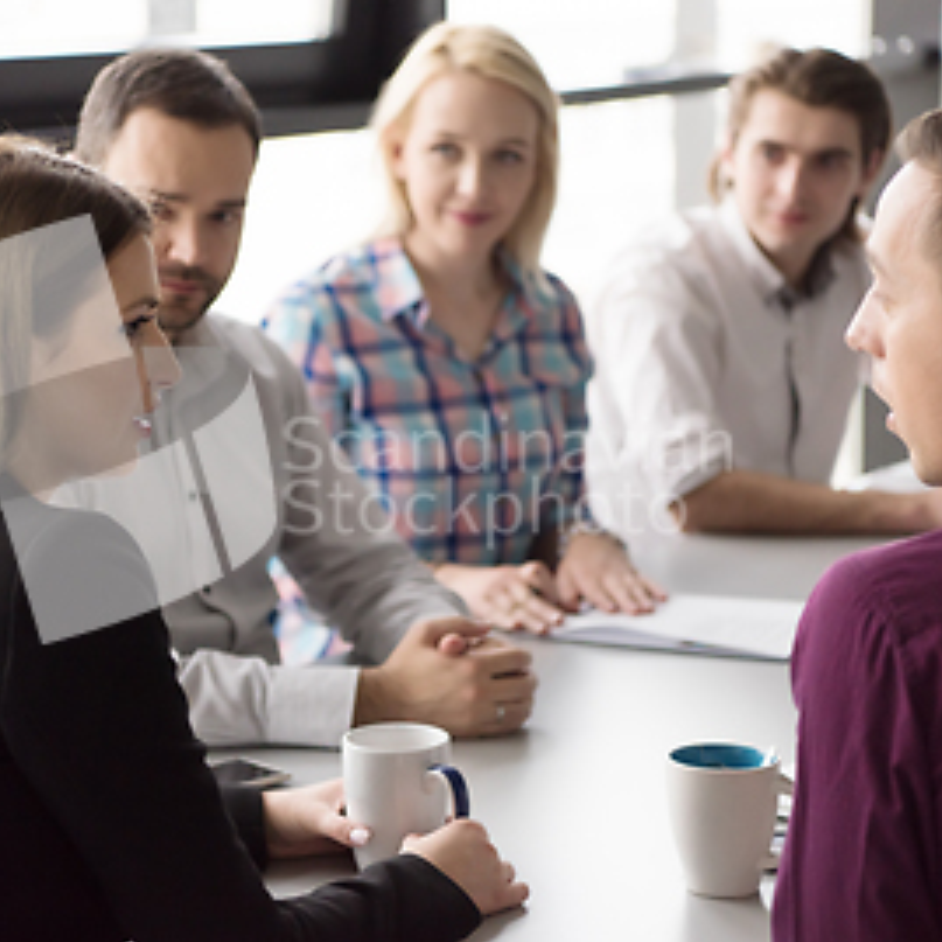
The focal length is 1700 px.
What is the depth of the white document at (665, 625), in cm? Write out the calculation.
Edges: (566, 617), (795, 633)
Actual span ≈ 25.1 cm
Span in the image = sqrt((795 - 566)^2 + (633 - 617)^2) = 230 px
Depth = focal length * actual span / span in the image = 1700 * 25.1 / 230 = 185.5 cm
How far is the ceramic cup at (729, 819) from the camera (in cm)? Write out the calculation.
Edges: (729, 742), (729, 899)
Actual span ≈ 10.9 cm
Span in the image = 899 - 742 = 157 px
Depth = focal length * actual span / span in the image = 1700 * 10.9 / 157 = 118.0 cm
